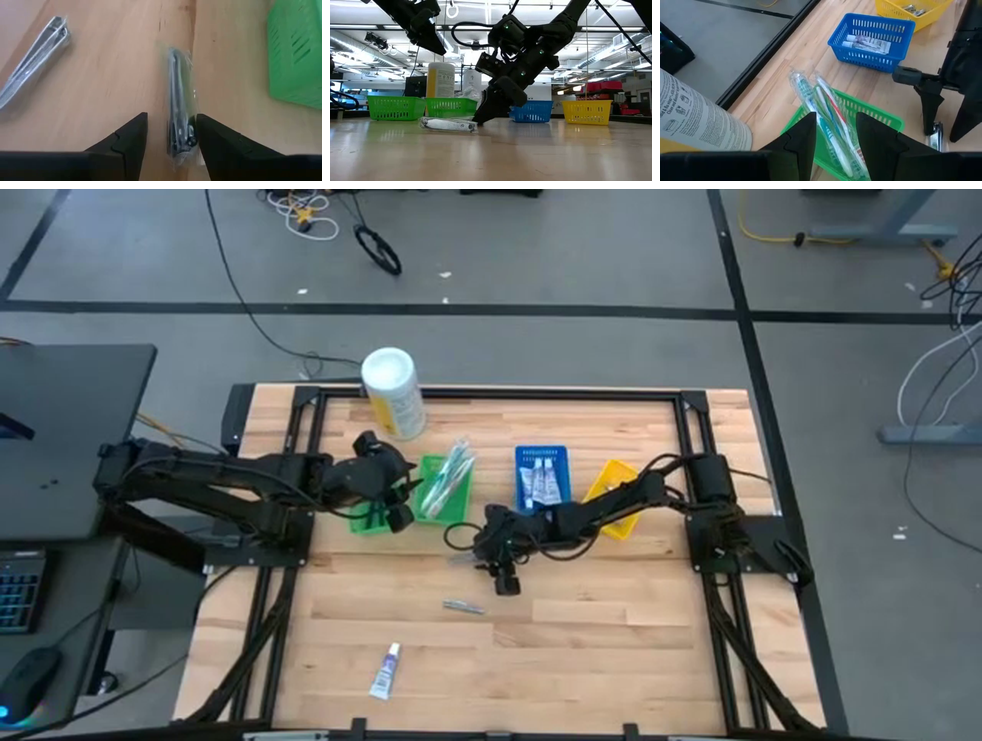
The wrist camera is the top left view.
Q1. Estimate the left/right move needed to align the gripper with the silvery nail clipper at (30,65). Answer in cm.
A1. 9.8 centimetres to the left.

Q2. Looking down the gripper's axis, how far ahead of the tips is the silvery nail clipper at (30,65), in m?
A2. Approximately 0.012 metres.

